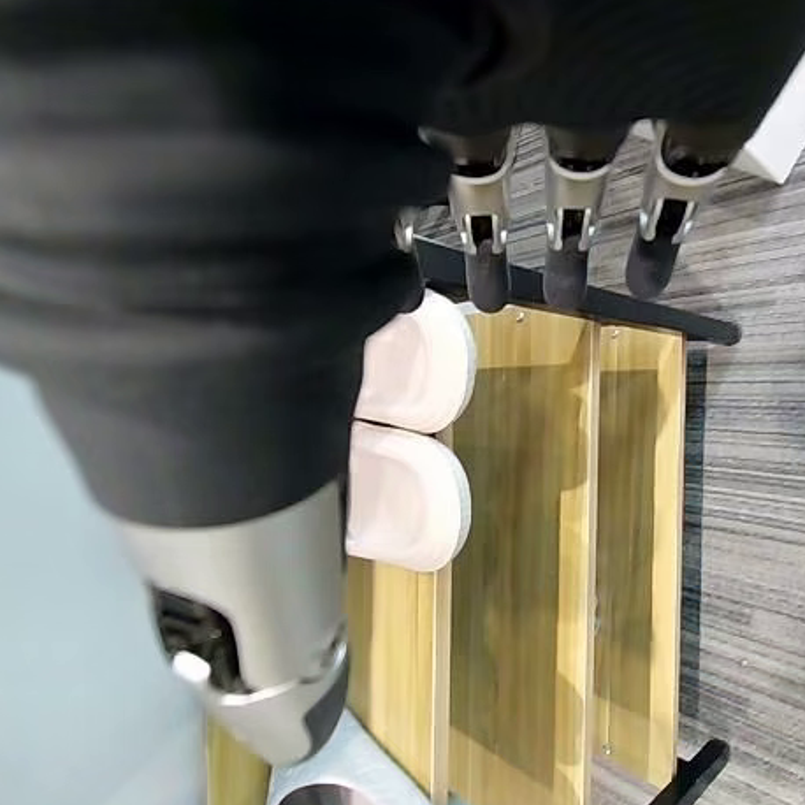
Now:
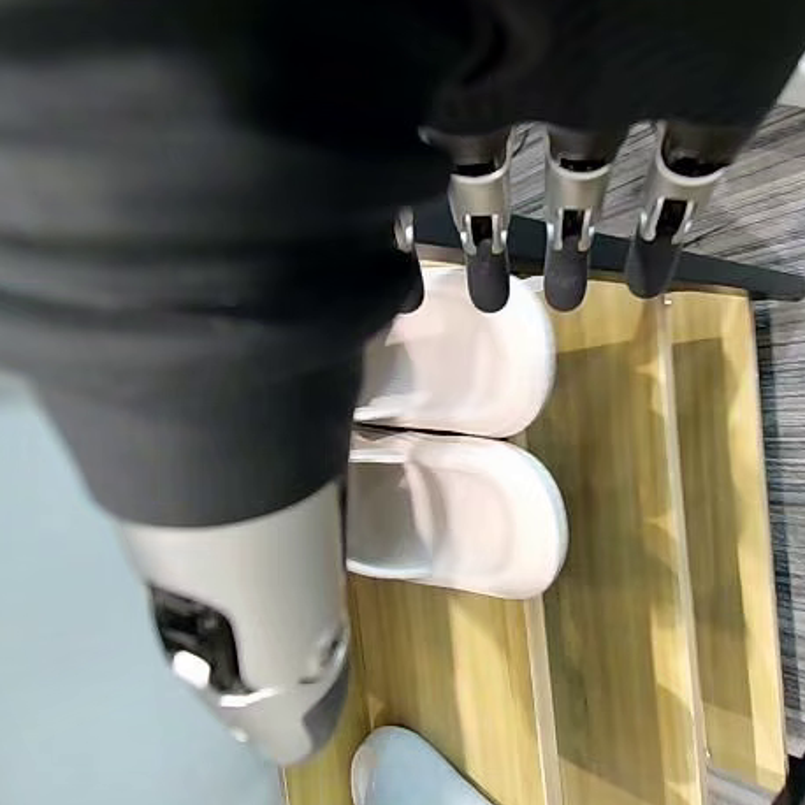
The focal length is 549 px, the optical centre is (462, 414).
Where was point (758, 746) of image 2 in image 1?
[652, 746]
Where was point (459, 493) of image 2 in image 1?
[386, 477]
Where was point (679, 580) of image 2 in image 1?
[584, 580]
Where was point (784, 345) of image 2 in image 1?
[716, 383]
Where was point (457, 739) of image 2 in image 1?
[366, 697]
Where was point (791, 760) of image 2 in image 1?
[680, 762]
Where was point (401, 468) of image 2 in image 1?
hidden
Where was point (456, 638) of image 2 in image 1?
[375, 608]
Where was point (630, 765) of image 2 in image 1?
[527, 745]
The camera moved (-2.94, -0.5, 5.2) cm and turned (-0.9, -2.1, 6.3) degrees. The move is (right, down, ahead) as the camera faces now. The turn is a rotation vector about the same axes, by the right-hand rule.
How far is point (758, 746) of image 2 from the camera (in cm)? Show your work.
In image 1: (652, 746)
Lens distortion: small
With the camera's turn undone = (652, 746) rotated by (0.9, 2.1, -6.3) degrees = (708, 715)
Shift in x = 708 - 758 = -50 px
Pixels from centre = 708 - 462 = 246 px
Depth = (focal length × move right - pixels from centre × move ahead) / shift = (549 × (-2.94) - 246 × 5.2) / (-50) = (-1614.06 - 1279.2) / (-50) = -2893.26 / (-50) = 57.9 cm
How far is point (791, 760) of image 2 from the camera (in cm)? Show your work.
In image 1: (680, 762)
Lens distortion: small
With the camera's turn undone = (680, 762) rotated by (0.9, 2.1, -6.3) degrees = (738, 728)
Shift in x = 738 - 791 = -53 px
Pixels from centre = 738 - 462 = 276 px
Depth = (focal length × move right - pixels from centre × move ahead) / shift = (549 × (-2.94) - 276 × 5.2) / (-53) = (-1614.06 - 1435.2) / (-53) = -3049.26 / (-53) = 57.5 cm
